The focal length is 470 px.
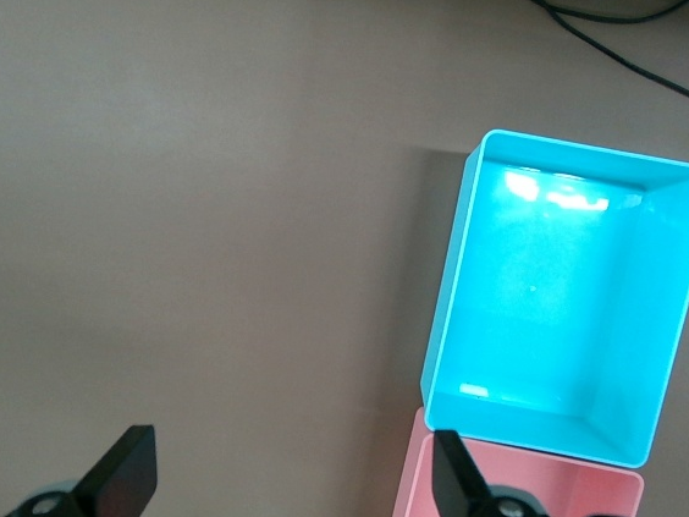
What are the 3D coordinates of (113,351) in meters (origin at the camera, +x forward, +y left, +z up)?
(0.599, 0.300, -0.121)

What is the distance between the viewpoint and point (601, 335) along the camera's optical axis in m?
0.597

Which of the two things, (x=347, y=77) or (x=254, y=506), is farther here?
(x=254, y=506)

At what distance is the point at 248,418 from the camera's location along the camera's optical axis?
60.5 centimetres

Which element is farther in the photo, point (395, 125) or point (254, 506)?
point (254, 506)

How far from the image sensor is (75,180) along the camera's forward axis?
0.581 m

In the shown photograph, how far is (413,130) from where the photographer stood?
57.5 cm

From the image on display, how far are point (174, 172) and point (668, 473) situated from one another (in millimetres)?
733

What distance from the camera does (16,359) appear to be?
1.968 ft

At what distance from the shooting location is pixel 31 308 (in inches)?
23.40

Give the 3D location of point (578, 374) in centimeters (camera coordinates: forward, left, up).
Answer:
(60.1, -29.5, -14.7)

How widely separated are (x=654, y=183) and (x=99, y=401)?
0.734 metres

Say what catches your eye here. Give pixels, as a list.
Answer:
- blue bin [461, 267]
- pink bin [546, 504]

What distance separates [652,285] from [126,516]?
0.583 meters

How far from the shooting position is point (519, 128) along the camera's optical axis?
0.574 m

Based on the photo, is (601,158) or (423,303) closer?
(601,158)

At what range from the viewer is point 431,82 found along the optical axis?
0.570 m

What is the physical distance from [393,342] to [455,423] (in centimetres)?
12.2
